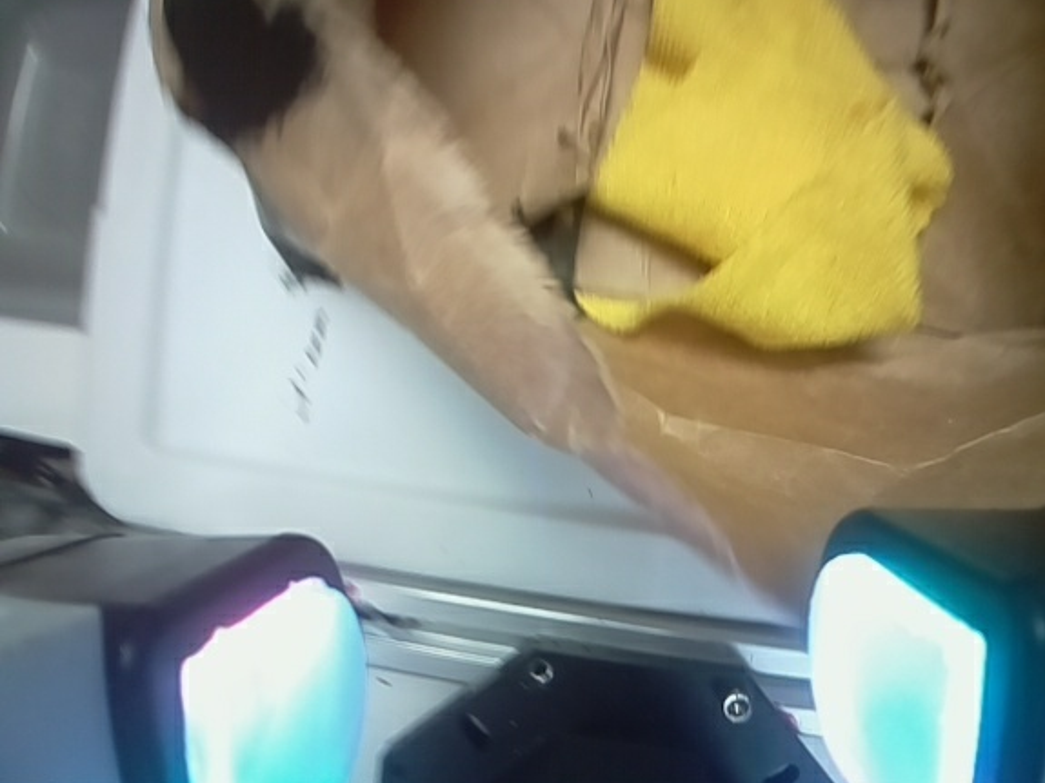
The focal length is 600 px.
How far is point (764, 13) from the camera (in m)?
0.18
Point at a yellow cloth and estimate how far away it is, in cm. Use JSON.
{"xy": [784, 191], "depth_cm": 16.6}
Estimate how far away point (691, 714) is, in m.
0.18
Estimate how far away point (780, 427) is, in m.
0.19
